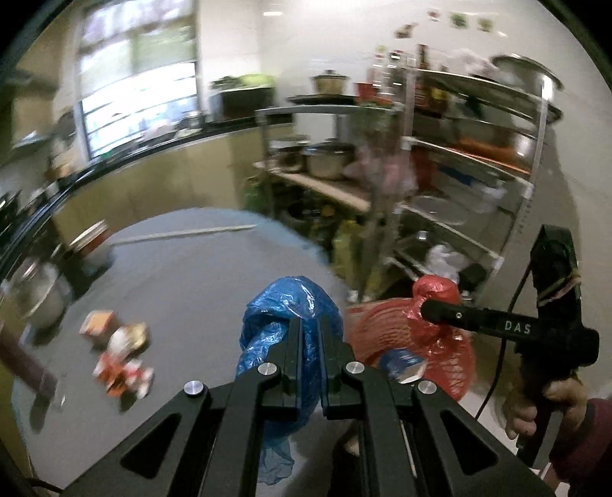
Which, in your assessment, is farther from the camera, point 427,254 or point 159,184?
point 159,184

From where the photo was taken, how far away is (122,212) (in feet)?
3.918

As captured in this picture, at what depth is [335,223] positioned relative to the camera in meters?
0.941

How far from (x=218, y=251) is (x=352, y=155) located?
616 millimetres

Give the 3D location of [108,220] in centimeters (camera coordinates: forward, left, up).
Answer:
(114.6, 132.6, 28.2)

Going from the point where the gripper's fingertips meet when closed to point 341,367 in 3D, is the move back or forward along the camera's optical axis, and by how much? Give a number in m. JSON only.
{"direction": "back", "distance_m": 0.047}

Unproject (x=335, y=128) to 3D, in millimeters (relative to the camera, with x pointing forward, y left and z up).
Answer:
(1174, -169, 762)

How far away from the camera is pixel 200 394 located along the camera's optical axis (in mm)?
66

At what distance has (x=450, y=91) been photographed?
20.74 inches

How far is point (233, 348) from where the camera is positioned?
1.041ft

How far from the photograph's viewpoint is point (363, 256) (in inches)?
29.35

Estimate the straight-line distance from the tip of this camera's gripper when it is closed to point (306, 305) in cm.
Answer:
1.1

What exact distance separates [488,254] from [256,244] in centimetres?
54.4

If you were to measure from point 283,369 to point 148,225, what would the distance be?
2.503ft

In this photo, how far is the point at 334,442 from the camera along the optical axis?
220 mm

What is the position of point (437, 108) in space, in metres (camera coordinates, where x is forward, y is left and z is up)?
(0.630, -0.488, 0.569)

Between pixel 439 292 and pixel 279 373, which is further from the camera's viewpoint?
pixel 439 292

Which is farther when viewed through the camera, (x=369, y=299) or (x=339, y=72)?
(x=339, y=72)

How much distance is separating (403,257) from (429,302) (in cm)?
52.7

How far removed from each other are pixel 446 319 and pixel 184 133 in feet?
5.636

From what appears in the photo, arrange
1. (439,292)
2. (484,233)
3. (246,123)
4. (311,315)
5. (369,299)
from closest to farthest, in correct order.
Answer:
(311,315) < (439,292) < (484,233) < (369,299) < (246,123)

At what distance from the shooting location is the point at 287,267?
44.3cm

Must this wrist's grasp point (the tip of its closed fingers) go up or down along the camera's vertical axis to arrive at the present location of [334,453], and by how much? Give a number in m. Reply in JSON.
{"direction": "down", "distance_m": 0.194}

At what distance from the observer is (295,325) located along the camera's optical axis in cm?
11.4

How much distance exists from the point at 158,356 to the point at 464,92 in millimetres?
1005

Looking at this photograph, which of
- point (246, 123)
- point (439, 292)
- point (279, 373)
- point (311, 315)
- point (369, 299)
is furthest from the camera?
point (246, 123)

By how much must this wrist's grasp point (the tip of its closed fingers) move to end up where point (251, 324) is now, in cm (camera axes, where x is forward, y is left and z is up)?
(0.6, 3.2, -0.3)
